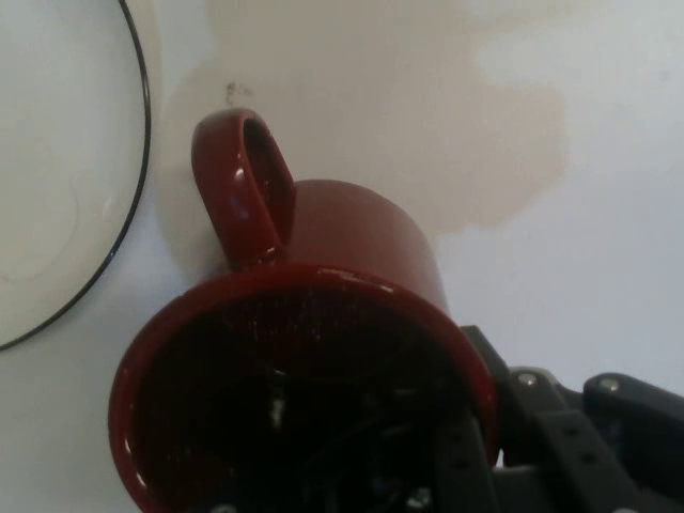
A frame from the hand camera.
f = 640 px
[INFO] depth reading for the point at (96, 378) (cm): 27.5
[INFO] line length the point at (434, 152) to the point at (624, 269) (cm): 8.8
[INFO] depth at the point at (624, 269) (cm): 25.6
